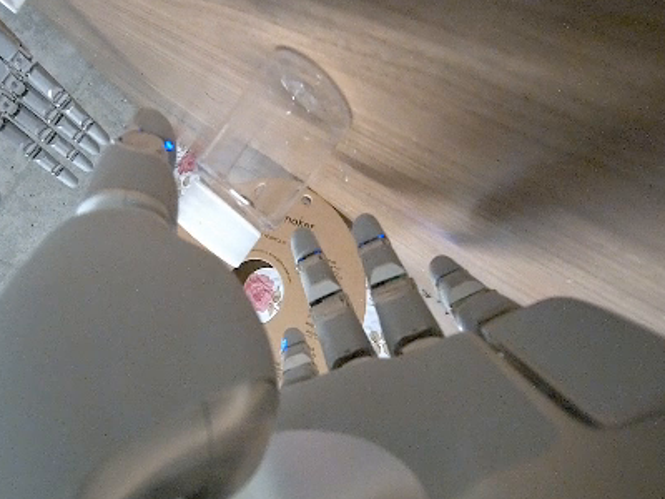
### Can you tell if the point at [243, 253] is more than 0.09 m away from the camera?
Yes.

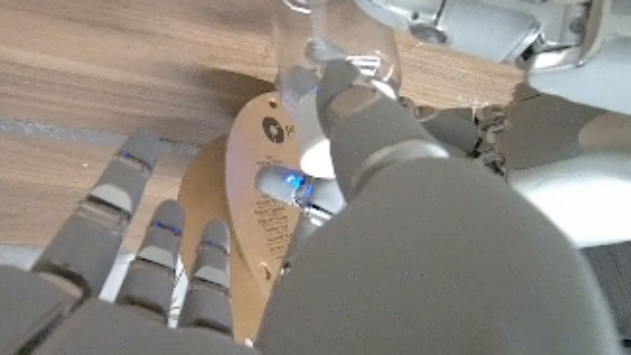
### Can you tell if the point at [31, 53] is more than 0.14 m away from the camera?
Yes.

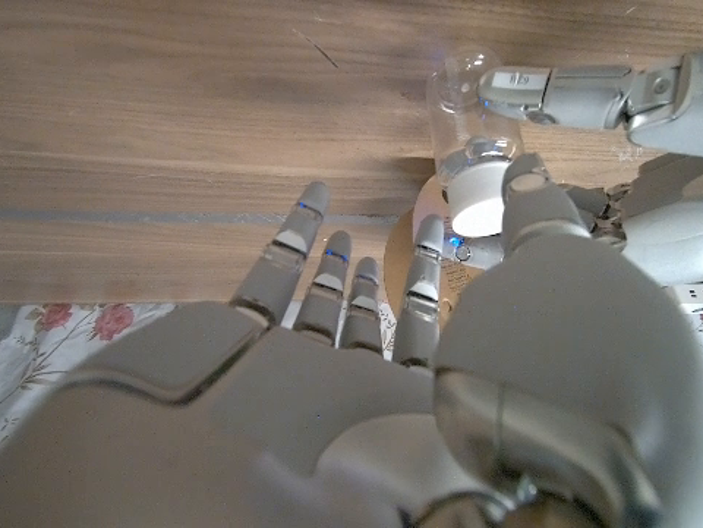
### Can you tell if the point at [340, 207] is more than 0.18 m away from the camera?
Yes.

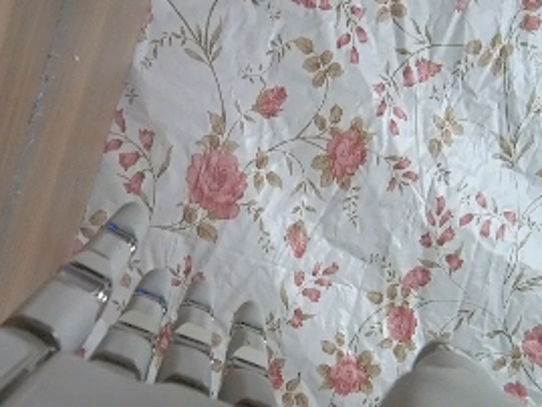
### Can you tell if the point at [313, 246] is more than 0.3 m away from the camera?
Yes.

